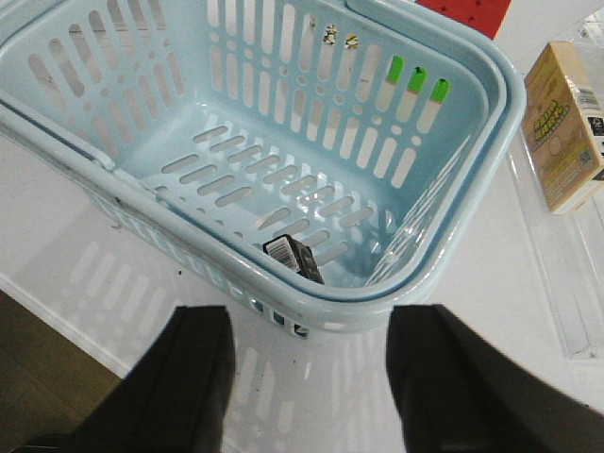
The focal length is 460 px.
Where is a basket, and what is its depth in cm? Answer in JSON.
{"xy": [349, 126], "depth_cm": 42.1}
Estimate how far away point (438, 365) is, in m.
0.09
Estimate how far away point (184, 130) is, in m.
0.48
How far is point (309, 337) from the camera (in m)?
0.37
